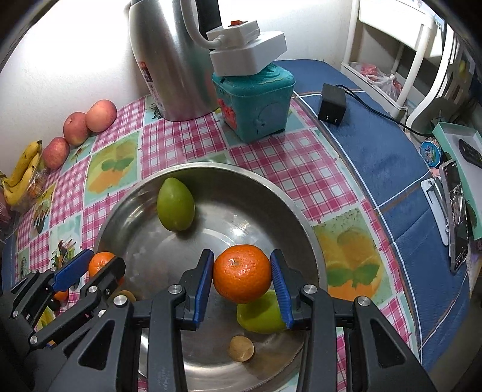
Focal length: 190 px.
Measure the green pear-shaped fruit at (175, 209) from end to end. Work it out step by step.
True size ≈ 5.1 cm
Edges: (174, 231), (177, 179)
Apparent size = sqrt((177 - 174)^2 + (231 - 179)^2) = 52 px
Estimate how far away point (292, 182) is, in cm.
20.3
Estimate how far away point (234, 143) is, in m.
0.234
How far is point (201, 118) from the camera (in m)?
0.262
